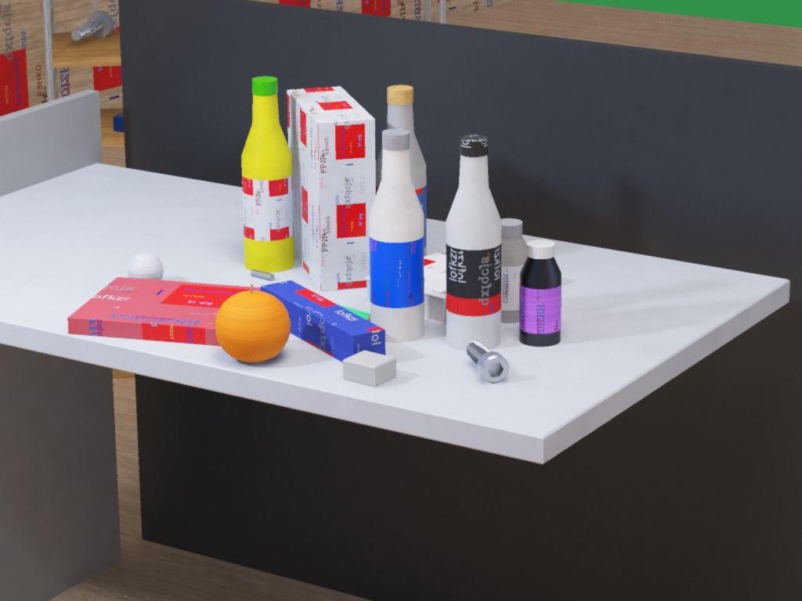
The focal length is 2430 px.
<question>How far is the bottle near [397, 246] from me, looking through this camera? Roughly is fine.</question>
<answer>9 ft or so.</answer>
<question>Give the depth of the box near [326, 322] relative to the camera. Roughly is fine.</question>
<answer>Depth: 9 ft.</answer>
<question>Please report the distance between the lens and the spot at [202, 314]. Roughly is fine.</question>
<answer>The spot at [202, 314] sits about 9 ft away.</answer>
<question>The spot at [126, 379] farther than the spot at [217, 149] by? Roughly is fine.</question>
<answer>It's 3 ft deeper.</answer>
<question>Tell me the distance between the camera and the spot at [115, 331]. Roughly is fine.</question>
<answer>About 9 ft.</answer>
